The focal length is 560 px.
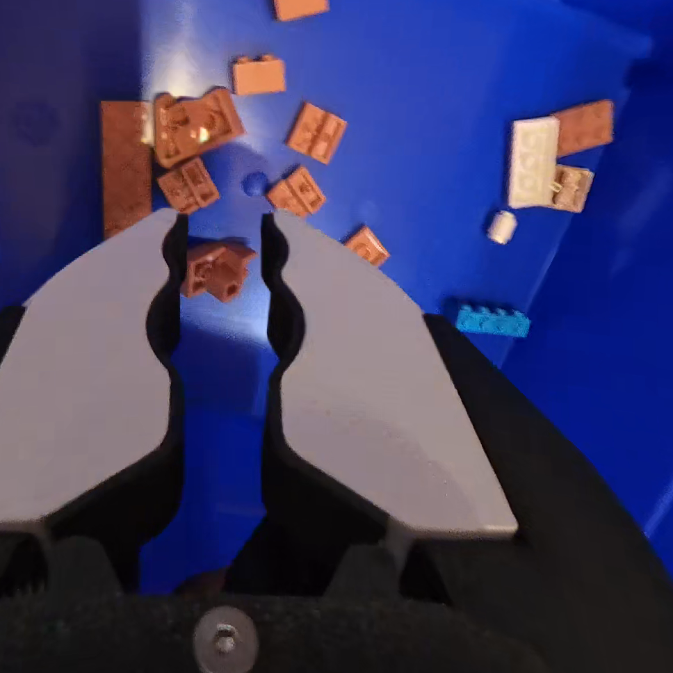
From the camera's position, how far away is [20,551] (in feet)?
0.196

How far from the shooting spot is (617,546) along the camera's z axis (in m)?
0.075

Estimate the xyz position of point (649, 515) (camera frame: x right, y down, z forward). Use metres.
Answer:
(0.095, 0.054, 0.215)

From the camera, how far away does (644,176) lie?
0.737 feet

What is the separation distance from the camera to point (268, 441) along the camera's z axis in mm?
79

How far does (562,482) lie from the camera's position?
3.14 inches

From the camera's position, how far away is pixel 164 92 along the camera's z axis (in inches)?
6.54

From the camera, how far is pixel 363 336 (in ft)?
0.310

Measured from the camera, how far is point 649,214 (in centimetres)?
22.2

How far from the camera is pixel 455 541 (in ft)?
0.233
